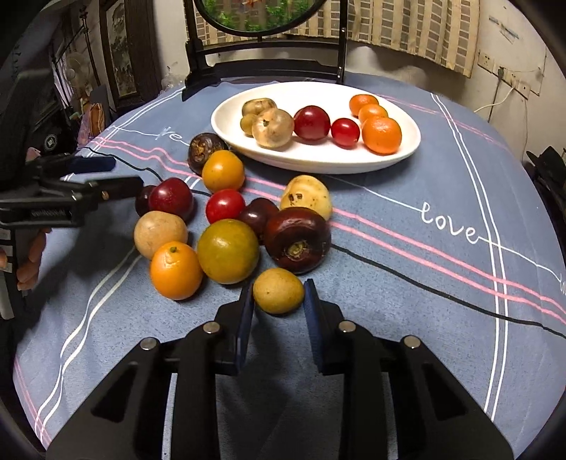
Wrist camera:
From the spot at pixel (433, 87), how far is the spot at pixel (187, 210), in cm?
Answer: 110.4
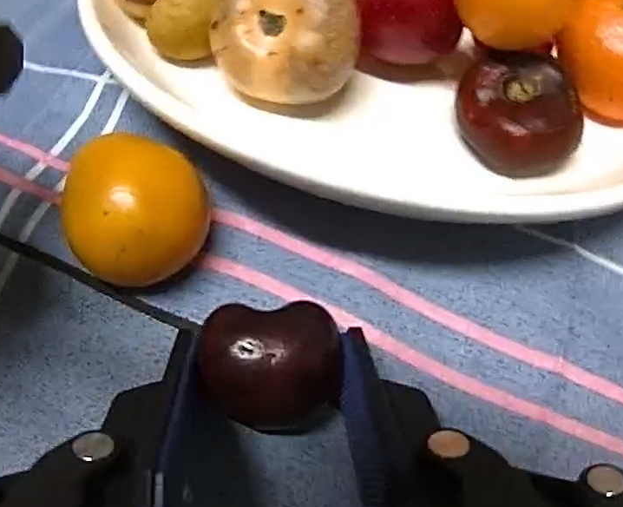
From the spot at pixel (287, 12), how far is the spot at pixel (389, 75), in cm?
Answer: 4.8
